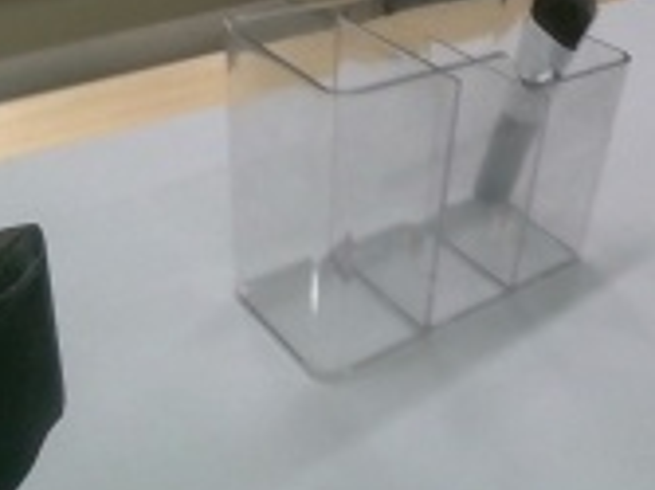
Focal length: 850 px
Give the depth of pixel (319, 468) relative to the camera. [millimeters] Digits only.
245

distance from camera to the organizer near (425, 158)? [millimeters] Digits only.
244

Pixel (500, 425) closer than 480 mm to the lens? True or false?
true

